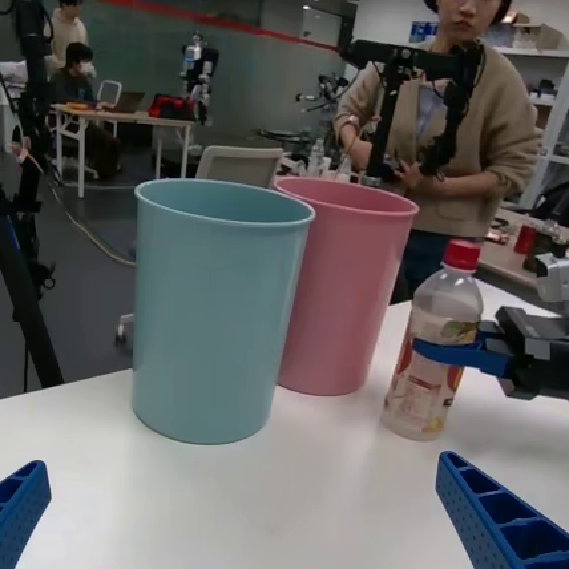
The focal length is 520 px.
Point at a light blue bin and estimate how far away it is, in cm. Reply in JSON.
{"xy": [216, 285], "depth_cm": 39.5}
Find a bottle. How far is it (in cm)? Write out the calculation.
Pixel: (419, 396)
Opposite edges: (410, 437), (466, 241)
Size in pixels = √((466 − 410)² + (437 − 241)²) = 204 px
Physical size ≈ 19.9 cm
Depth = focal length × physical size ÷ size in pixels = 520 × 19.9 ÷ 204 = 50.7 cm
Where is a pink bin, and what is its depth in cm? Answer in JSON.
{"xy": [355, 249], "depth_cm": 50.4}
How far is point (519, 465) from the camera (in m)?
0.511
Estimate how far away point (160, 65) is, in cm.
526.2
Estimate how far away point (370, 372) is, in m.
0.649
